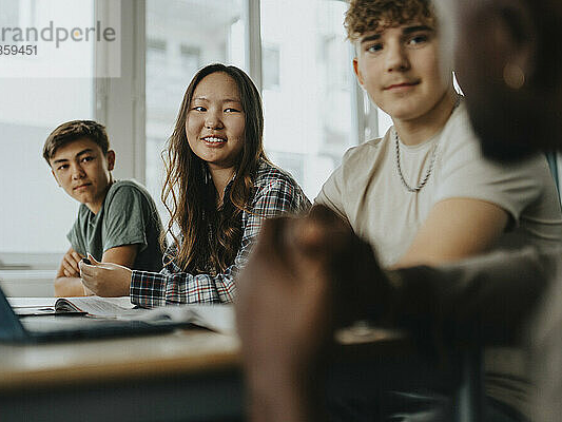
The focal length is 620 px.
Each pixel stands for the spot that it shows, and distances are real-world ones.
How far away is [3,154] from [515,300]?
9.26ft

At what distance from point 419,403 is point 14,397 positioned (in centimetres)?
42

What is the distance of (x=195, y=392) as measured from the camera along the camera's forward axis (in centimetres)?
48

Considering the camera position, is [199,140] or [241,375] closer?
[241,375]

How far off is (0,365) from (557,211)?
64cm

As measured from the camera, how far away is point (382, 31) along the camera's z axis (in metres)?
0.96

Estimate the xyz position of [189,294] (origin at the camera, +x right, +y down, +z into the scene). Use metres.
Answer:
(-0.15, 0.14, 1.05)

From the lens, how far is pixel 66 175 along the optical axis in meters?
2.11

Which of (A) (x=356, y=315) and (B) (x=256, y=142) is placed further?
(B) (x=256, y=142)

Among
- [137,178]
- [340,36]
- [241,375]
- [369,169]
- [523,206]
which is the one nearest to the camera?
[241,375]

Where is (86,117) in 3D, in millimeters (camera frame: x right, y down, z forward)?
(-948, -456, 3051)

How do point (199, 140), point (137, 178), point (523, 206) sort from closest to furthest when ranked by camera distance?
1. point (523, 206)
2. point (199, 140)
3. point (137, 178)

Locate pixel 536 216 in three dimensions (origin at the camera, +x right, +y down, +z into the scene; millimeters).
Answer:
(306, 7, 750)

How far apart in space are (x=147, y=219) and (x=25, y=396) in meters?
1.68

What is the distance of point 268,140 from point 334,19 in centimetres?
91

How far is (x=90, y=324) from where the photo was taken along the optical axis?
0.62 m

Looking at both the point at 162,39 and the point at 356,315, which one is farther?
the point at 162,39

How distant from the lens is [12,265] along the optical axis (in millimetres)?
2852

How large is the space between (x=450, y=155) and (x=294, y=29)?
2.94 m

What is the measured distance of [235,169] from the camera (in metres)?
1.50

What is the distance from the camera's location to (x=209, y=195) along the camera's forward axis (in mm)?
1531

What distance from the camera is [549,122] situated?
232mm

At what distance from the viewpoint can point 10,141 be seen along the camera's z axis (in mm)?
2862
